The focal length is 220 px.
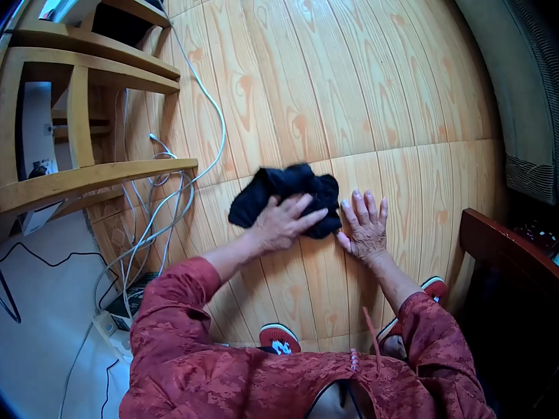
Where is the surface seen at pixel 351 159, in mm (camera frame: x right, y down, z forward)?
(149, -103, 418)

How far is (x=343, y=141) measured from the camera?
40.9 centimetres

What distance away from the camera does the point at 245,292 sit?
535mm

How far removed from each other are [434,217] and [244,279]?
1.643 ft

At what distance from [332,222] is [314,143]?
0.540 feet

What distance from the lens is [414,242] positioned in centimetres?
44.9

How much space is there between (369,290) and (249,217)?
14.05 inches

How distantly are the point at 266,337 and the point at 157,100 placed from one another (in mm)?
697

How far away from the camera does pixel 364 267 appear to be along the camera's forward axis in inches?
18.68

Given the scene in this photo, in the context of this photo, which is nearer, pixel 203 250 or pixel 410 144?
pixel 410 144

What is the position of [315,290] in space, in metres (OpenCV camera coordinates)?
(0.092, 0.204, 0.509)

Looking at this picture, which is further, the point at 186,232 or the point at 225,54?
the point at 186,232

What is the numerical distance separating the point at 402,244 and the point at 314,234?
0.748 ft

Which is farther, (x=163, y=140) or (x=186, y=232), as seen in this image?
(x=186, y=232)

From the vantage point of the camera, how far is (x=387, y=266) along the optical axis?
0.39 meters

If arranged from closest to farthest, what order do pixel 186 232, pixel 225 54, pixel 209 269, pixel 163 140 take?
pixel 209 269 < pixel 225 54 < pixel 163 140 < pixel 186 232

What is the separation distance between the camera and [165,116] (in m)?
0.43

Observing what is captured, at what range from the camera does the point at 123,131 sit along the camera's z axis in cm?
44.8

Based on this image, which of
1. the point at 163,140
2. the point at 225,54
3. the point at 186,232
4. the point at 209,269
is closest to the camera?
the point at 209,269

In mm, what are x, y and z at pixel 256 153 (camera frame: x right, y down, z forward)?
(-48, -118, 436)

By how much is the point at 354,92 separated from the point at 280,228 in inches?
12.62

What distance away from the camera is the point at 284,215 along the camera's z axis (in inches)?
16.53

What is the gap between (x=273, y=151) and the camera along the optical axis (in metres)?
0.43
